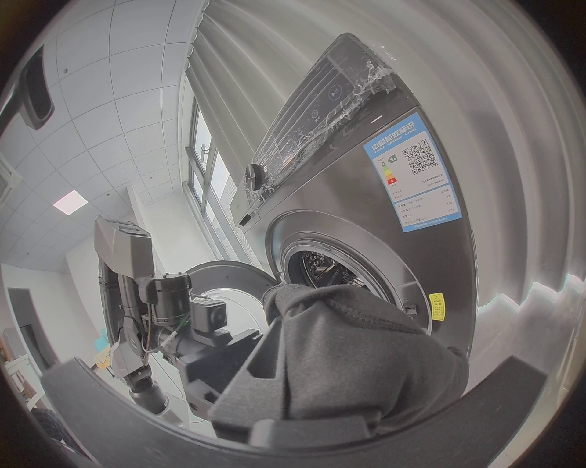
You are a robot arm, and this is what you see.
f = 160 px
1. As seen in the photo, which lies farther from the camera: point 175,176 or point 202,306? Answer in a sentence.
I think point 175,176.
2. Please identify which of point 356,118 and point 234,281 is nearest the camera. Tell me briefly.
point 356,118
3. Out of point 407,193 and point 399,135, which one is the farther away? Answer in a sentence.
Point 407,193 is further.
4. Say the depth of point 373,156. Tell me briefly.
Close to 15.0 cm.
